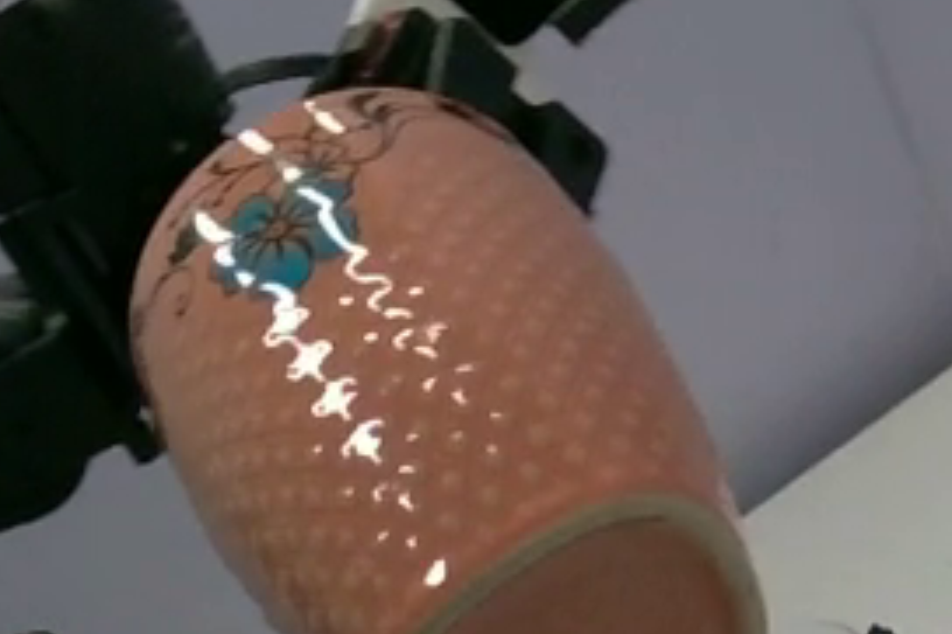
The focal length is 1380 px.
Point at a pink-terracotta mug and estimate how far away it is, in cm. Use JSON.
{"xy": [442, 450], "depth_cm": 17.5}
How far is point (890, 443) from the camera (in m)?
0.917
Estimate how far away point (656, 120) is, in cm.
88.5
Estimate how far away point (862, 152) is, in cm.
95.0
